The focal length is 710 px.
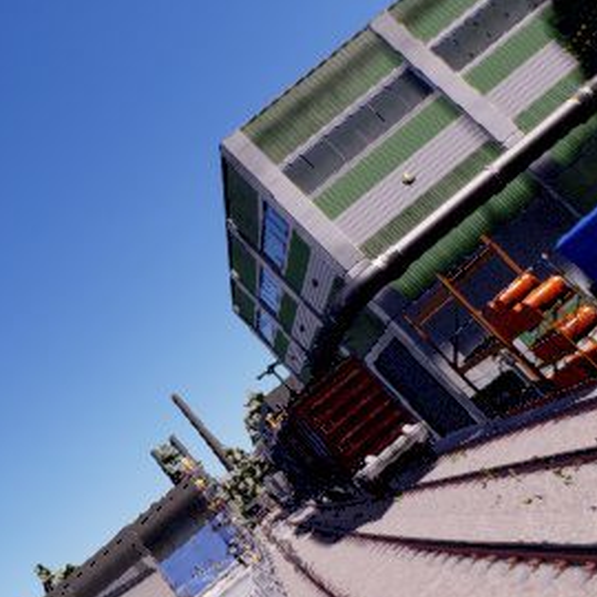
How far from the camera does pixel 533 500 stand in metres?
13.2

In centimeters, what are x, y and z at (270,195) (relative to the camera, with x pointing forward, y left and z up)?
(2930, 136, 408)

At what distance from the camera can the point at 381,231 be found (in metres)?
29.3

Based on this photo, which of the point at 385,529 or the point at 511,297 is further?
the point at 385,529

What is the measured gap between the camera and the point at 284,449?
40.3m

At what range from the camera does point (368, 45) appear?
31759mm

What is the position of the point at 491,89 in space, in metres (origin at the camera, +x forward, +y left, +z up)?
(31.44, -7.34, 8.28)

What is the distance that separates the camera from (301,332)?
4187cm

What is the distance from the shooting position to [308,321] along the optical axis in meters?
39.0

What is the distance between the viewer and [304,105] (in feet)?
101

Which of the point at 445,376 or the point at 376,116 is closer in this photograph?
the point at 445,376

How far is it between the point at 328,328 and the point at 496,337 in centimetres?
946

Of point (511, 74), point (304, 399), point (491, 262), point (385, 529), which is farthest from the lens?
point (511, 74)

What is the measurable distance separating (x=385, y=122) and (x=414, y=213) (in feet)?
13.7

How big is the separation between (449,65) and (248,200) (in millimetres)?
9779

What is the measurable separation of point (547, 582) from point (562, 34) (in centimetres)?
2806

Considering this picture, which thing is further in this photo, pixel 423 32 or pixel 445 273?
pixel 423 32

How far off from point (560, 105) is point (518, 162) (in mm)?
3078

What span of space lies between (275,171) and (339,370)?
28.0 ft

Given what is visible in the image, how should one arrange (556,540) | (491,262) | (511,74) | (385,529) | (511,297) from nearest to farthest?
(556,540) < (511,297) < (385,529) < (491,262) < (511,74)

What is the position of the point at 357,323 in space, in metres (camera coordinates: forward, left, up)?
(32.55, -2.29, -1.22)

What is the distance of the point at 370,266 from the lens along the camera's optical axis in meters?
27.5

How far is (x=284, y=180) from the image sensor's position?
96.8ft
